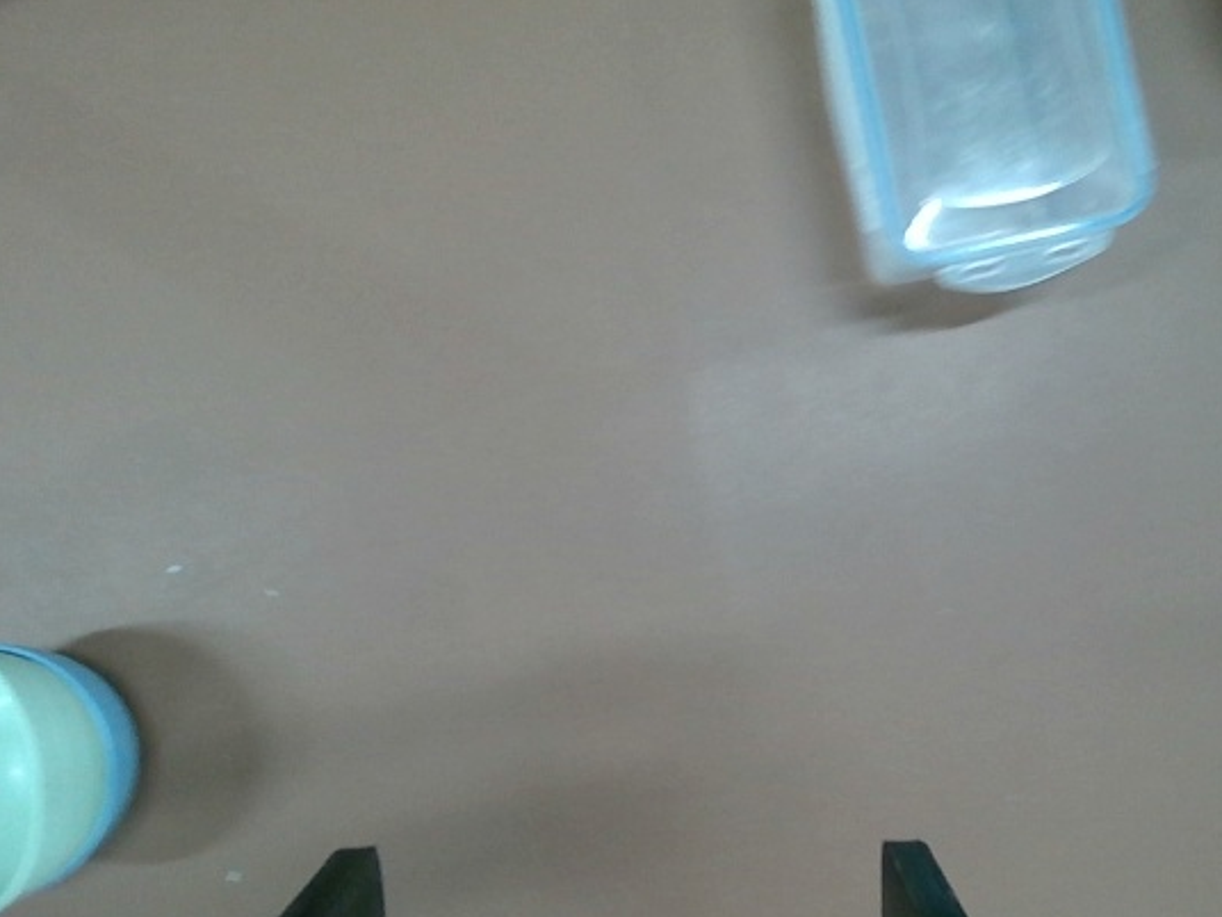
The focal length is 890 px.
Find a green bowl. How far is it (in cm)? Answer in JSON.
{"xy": [7, 778], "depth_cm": 45.2}
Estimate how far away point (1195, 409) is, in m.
0.484
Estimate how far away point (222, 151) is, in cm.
49.3
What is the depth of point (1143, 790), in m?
0.490
